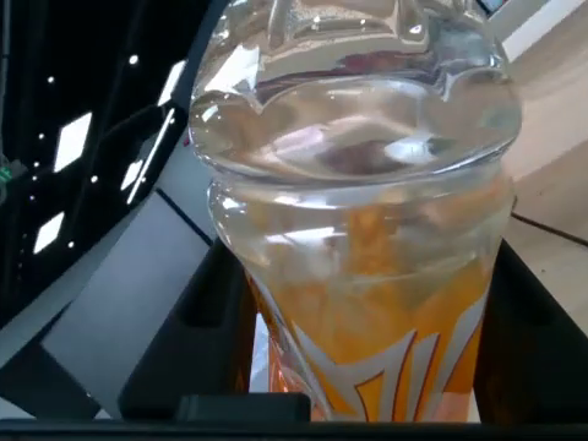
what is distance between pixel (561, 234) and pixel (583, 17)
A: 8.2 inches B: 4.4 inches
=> A: 8.2 inches
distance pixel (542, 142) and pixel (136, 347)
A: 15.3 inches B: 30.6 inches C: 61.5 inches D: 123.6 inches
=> B: 30.6 inches
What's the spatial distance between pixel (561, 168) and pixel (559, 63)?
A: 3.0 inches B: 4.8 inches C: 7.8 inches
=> B: 4.8 inches
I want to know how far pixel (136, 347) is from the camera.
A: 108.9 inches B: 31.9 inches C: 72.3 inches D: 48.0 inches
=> B: 31.9 inches
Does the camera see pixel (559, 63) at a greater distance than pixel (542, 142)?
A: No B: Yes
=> A: No
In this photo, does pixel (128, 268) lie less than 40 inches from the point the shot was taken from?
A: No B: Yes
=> B: Yes
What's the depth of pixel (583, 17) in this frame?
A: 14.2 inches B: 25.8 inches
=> A: 14.2 inches
